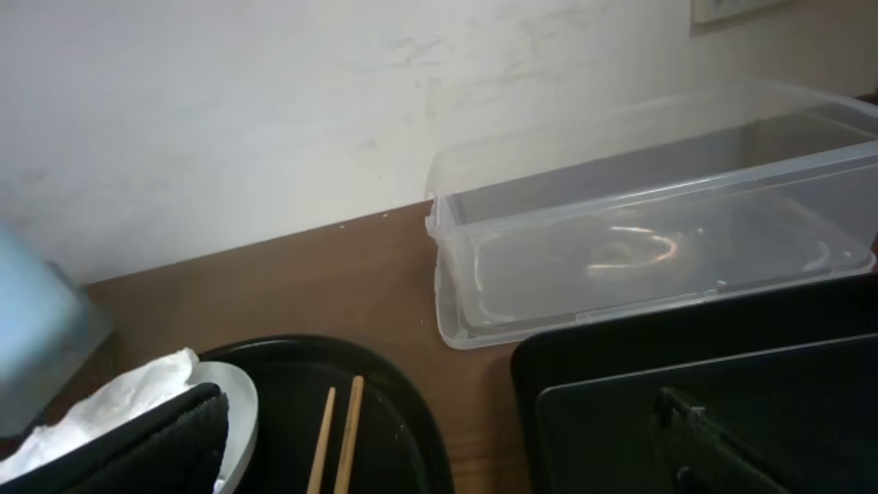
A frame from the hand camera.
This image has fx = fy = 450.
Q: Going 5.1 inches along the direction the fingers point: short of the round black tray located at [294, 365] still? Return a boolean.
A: True
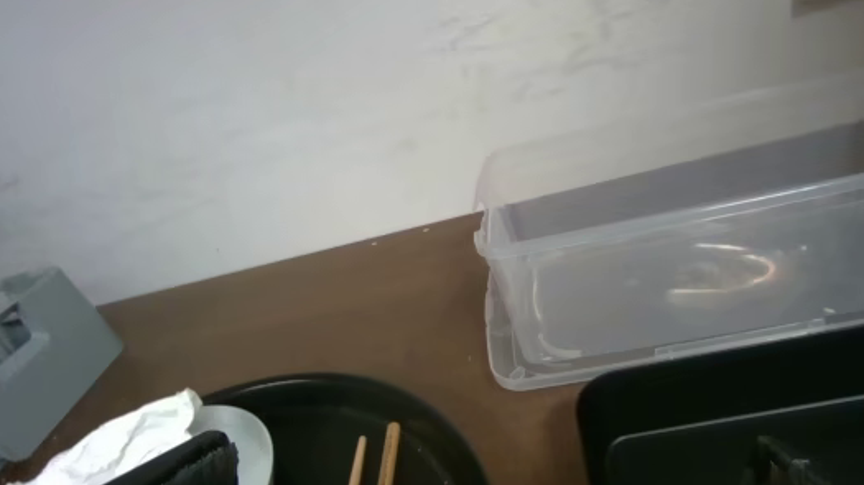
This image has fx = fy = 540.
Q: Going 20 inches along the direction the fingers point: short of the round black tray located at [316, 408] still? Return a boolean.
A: False
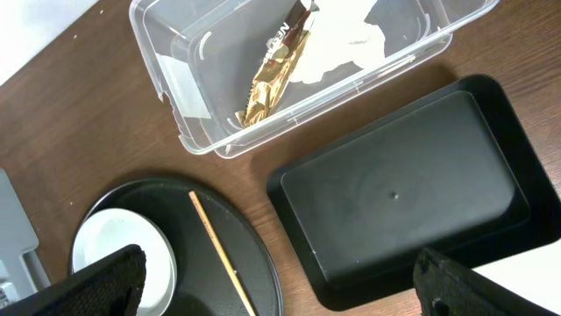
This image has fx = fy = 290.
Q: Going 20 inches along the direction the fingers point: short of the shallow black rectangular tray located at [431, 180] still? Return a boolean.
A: False
